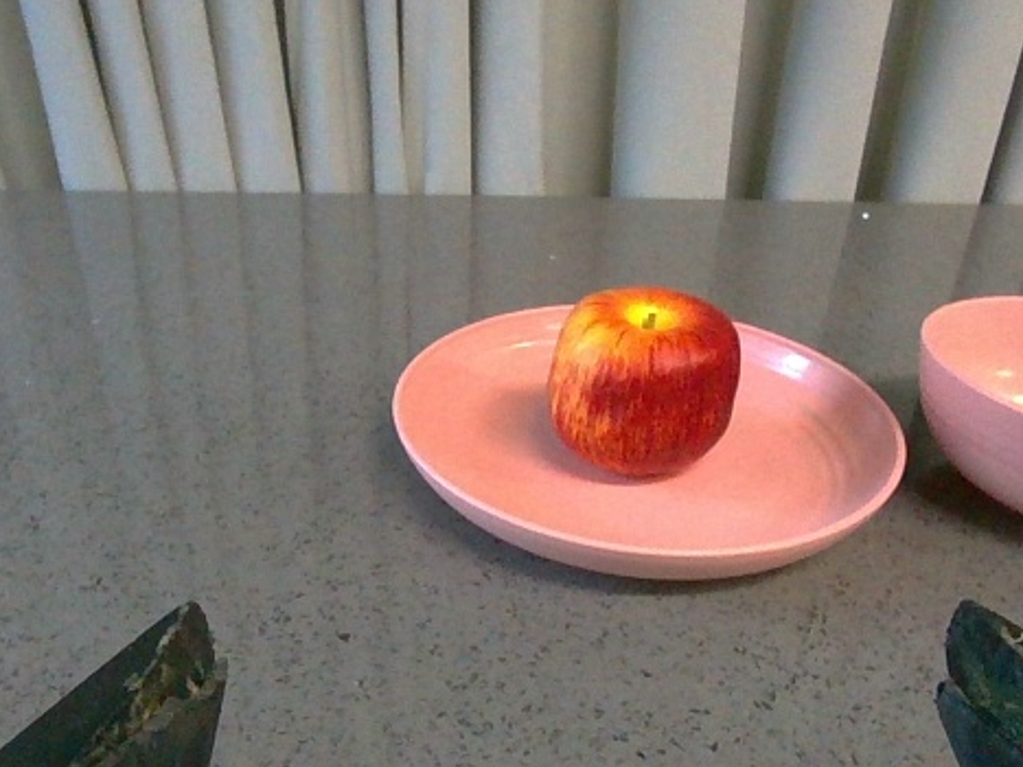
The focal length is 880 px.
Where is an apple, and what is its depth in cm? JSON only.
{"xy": [645, 364], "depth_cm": 30.0}
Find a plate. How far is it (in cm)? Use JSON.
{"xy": [805, 463], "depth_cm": 34.5}
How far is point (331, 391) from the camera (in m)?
0.41
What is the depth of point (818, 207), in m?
0.70
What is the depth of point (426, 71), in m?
0.67
